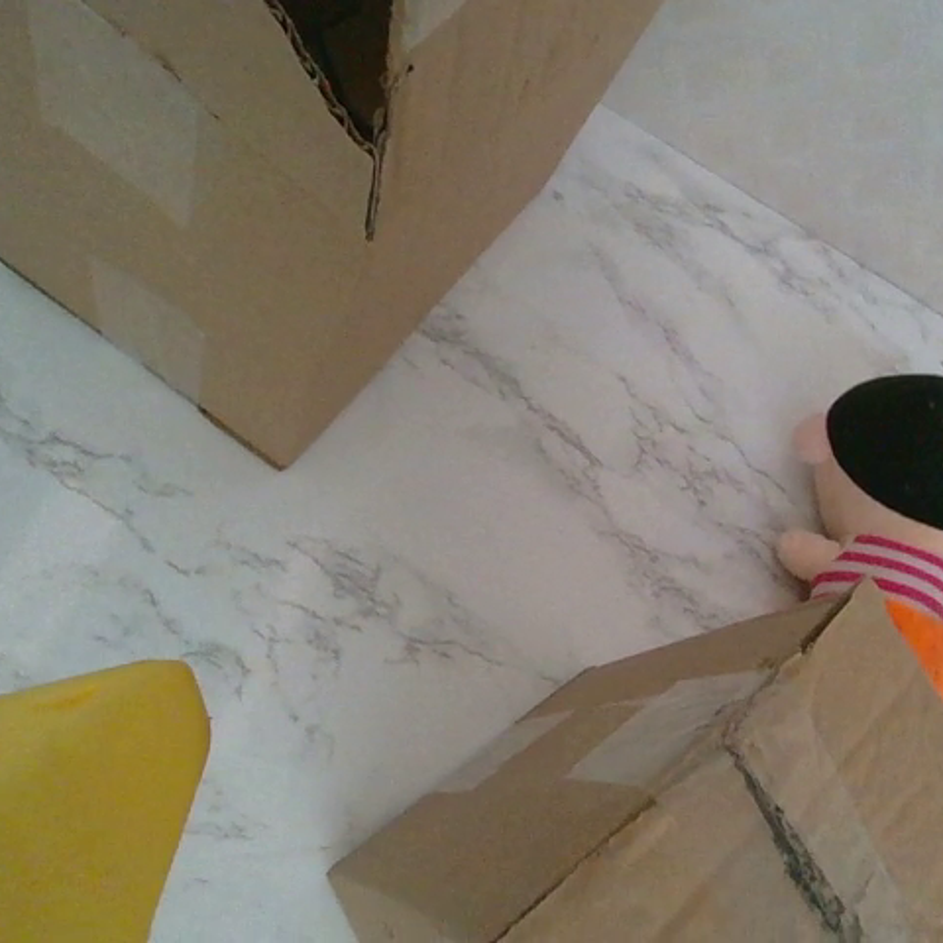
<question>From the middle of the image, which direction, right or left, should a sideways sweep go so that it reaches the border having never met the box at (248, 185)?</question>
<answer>right</answer>
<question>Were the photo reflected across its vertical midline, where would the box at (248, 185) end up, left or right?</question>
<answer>right</answer>
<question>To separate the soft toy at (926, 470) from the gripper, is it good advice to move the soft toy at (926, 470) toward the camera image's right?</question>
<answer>yes</answer>
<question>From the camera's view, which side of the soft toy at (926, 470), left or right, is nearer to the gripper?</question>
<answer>left</answer>
